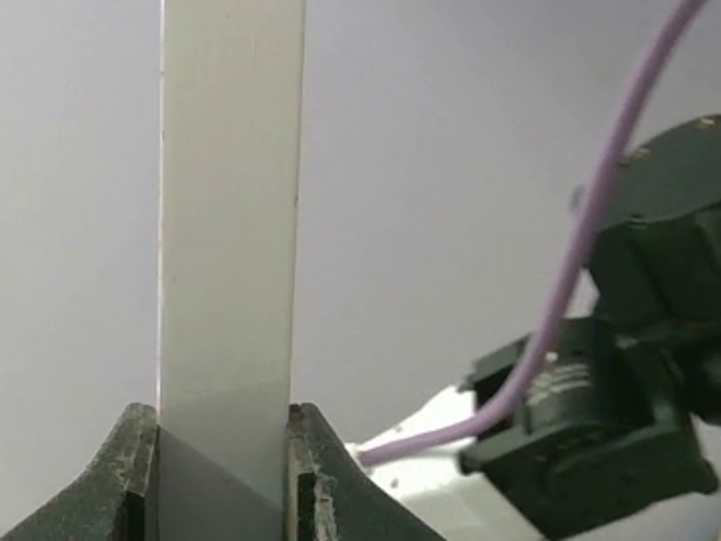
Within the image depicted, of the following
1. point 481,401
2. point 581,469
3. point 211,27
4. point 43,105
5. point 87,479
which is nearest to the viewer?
point 87,479

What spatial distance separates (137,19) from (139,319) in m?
0.262

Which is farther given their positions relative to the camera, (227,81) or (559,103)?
(559,103)

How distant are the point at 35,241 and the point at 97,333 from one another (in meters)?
0.101

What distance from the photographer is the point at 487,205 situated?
0.771m

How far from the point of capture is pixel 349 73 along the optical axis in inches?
29.43

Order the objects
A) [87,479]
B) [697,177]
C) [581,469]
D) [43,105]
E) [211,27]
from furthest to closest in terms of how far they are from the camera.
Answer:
[43,105] → [581,469] → [697,177] → [211,27] → [87,479]

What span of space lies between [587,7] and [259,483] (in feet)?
2.243

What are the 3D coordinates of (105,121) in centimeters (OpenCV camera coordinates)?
(-22.3, -13.0, 74.4)

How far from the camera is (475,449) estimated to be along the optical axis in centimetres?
36.6

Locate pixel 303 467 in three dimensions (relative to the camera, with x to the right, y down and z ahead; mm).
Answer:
(-8, 25, 110)

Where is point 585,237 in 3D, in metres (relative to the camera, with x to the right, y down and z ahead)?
(0.078, -0.011, 0.322)

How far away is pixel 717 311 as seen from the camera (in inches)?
12.51

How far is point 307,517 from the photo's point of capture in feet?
0.336

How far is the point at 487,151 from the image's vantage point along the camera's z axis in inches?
29.98

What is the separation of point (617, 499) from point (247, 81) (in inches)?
11.06

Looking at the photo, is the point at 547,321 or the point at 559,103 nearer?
the point at 547,321

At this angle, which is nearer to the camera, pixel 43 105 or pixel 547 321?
pixel 547 321

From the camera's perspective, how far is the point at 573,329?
14.93 inches

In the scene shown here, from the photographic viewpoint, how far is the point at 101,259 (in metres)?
0.767

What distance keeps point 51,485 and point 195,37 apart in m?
0.783

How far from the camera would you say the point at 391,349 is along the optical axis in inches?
31.30

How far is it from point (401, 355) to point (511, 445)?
0.444 m
